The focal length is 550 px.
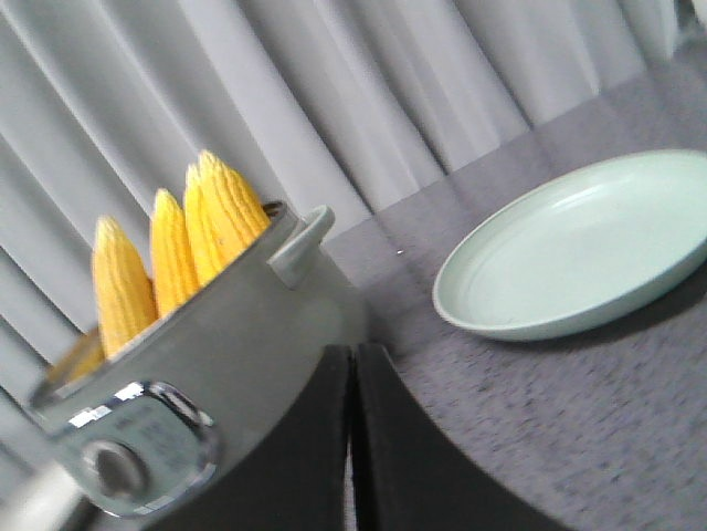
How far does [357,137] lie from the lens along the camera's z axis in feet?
2.584

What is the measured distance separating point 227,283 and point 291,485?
0.912 ft

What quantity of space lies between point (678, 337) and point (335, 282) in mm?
219

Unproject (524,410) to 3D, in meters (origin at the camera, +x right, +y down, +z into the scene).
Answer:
(0.089, 0.084, 0.286)

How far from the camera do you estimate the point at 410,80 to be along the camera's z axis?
0.747 metres

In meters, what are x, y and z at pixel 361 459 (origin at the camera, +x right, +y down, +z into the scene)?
(0.001, 0.035, 0.091)

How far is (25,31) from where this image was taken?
774 millimetres

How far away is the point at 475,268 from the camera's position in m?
0.430

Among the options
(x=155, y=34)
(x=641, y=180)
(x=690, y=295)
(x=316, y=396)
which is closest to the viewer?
(x=316, y=396)

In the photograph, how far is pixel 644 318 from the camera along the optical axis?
29.1cm

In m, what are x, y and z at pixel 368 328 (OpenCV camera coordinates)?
(0.012, 0.061, 0.418)

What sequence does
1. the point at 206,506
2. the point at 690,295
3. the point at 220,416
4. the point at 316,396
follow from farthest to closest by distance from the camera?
the point at 220,416, the point at 690,295, the point at 316,396, the point at 206,506

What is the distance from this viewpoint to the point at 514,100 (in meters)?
0.727

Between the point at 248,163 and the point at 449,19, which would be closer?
the point at 449,19

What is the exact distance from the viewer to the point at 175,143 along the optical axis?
0.825 metres

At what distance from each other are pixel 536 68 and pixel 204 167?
1.530ft

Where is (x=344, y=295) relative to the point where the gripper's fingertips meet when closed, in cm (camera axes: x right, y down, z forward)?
(-0.7, 0.5, 28.4)

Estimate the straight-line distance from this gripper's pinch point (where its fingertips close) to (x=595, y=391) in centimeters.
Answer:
19.4

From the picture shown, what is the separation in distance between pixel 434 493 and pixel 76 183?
93.1cm

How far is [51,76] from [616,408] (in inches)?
32.90

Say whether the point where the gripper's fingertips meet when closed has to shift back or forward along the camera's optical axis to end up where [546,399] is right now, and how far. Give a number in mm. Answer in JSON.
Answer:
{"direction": "forward", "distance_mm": 163}

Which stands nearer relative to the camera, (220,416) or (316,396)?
(316,396)

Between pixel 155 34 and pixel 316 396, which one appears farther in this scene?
pixel 155 34

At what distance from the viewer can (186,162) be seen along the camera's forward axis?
83.5 cm

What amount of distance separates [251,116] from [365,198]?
0.201 meters

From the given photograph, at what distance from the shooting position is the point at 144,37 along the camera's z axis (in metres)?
0.764

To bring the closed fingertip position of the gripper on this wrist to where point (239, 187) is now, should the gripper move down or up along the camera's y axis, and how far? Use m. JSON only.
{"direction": "up", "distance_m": 0.080}
